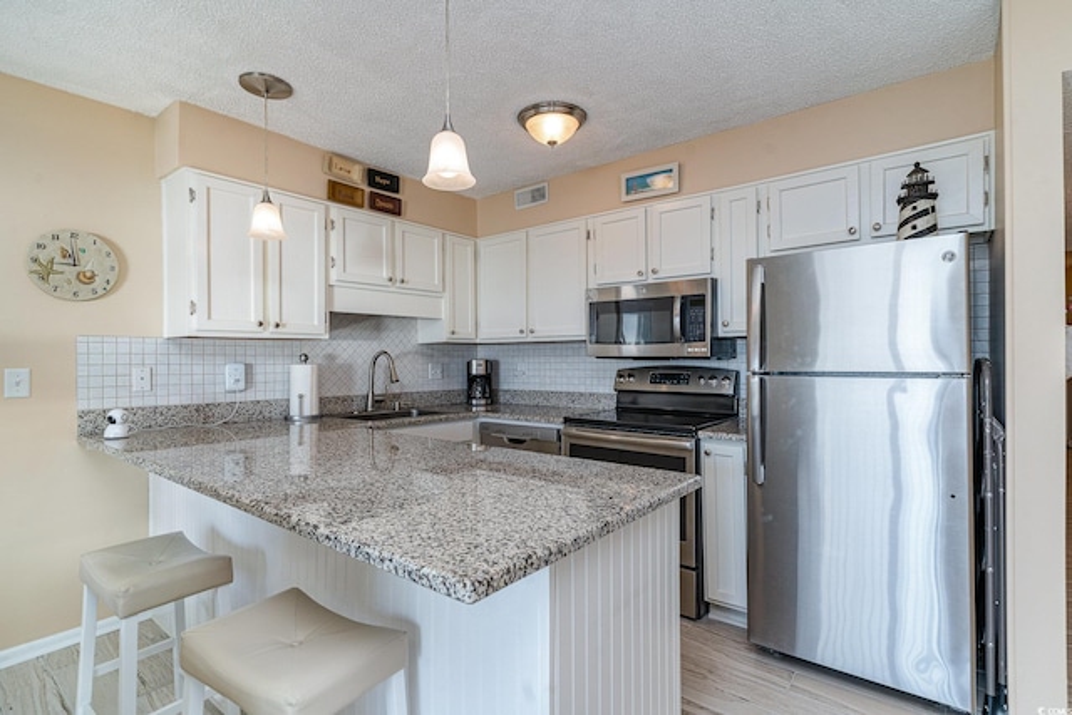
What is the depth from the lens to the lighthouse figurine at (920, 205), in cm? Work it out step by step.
Edges: (917, 162), (917, 237)
True size across the view ≈ 30.2 cm
Size in the image = 237 - 162 = 75 px
Focal length ≈ 530 px
Distance from the camera = focal length · true size / size in the image = 530 · 30.2 / 75 = 213.4 cm
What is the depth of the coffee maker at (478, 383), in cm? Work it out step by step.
Edges: (479, 358), (479, 408)
True size across the view ≈ 36.4 cm
Size in the image = 408 - 358 = 50 px
Distance from the camera = focal length · true size / size in the image = 530 · 36.4 / 50 = 385.8 cm
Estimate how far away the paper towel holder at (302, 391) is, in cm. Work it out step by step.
Edges: (304, 352), (304, 420)
True size across the view ≈ 36.4 cm
Size in the image = 420 - 352 = 68 px
Distance from the camera = focal length · true size / size in the image = 530 · 36.4 / 68 = 283.7 cm
